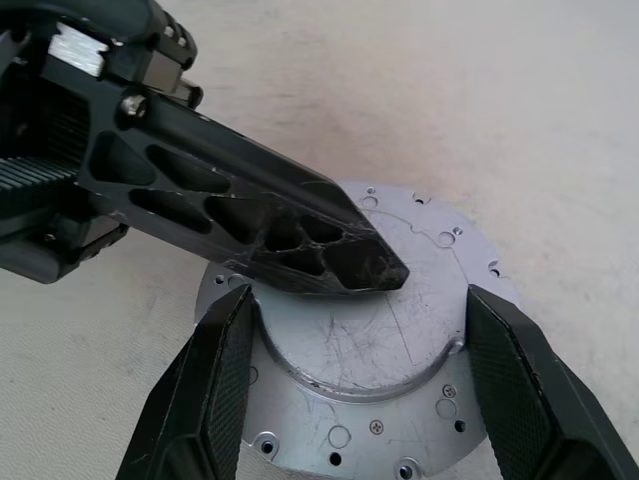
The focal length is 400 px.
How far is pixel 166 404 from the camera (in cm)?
6.6

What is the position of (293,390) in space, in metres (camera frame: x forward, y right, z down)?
(0.093, -0.005, 0.036)

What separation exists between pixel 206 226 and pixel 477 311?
0.215ft

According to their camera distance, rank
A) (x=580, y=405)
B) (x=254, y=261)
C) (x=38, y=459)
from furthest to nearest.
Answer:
(x=38, y=459), (x=254, y=261), (x=580, y=405)

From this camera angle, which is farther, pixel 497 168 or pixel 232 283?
pixel 497 168

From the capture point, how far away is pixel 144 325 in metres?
0.138

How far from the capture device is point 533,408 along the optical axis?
0.067 metres

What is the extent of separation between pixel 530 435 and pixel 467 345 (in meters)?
0.031

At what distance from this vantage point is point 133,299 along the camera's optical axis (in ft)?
0.468

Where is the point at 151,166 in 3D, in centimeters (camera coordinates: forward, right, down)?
(7.8, -3.2, -1.4)

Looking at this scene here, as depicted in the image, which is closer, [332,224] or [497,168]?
[332,224]

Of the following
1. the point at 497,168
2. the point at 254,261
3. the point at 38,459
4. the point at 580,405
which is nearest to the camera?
the point at 580,405

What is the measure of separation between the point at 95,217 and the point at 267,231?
0.037m

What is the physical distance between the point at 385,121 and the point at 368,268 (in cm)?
12.3

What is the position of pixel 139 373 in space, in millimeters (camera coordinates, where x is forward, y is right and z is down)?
(130, -58, 45)

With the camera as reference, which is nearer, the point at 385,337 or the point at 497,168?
the point at 385,337

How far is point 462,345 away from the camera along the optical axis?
0.096 meters

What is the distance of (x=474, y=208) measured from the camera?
16.3 cm

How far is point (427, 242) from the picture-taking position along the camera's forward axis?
111mm

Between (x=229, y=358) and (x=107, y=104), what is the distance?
0.175ft

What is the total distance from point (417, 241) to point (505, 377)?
0.044 m

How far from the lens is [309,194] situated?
0.080m

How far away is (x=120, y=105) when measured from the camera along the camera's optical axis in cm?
7.3
